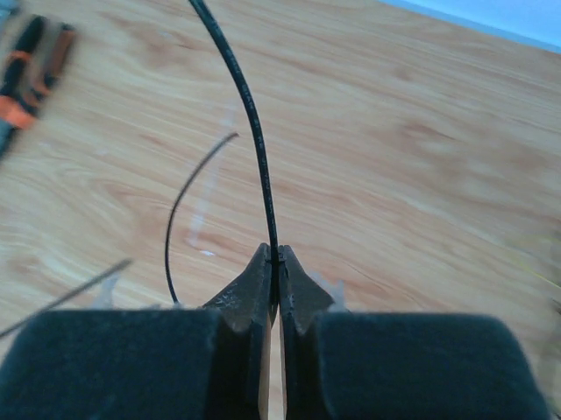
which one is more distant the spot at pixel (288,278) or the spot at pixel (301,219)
the spot at pixel (301,219)
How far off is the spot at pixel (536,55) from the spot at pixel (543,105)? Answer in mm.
63mm
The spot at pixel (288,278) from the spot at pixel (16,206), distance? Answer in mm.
380mm
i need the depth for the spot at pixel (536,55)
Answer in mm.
384mm
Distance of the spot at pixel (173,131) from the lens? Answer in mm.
373mm
